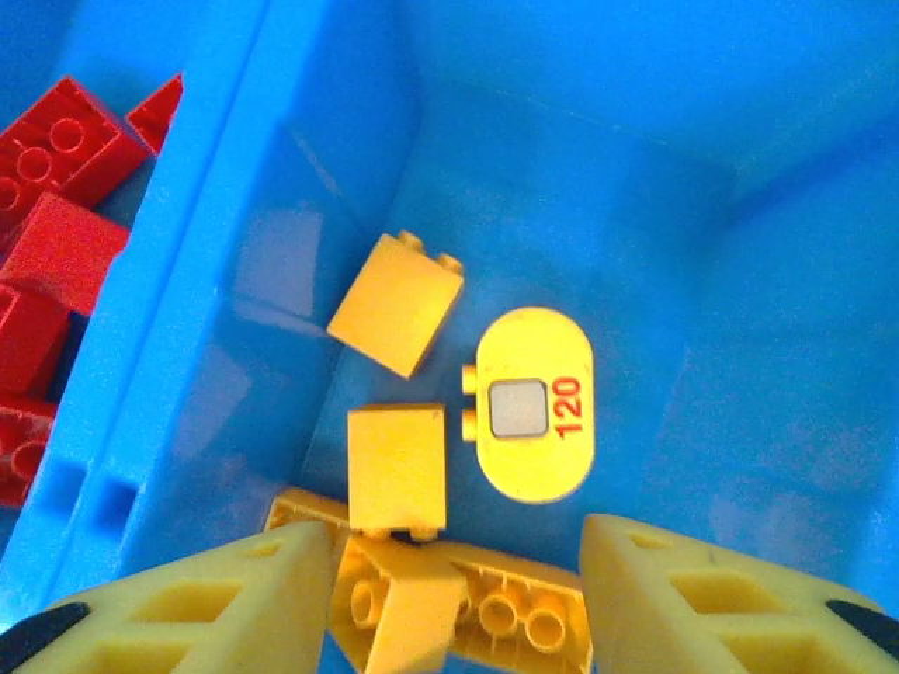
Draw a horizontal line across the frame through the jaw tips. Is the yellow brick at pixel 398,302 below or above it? above
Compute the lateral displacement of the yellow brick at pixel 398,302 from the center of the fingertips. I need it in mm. 18mm left
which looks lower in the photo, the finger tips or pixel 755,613 pixel 755,613
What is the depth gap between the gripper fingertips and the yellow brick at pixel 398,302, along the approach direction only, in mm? 100mm
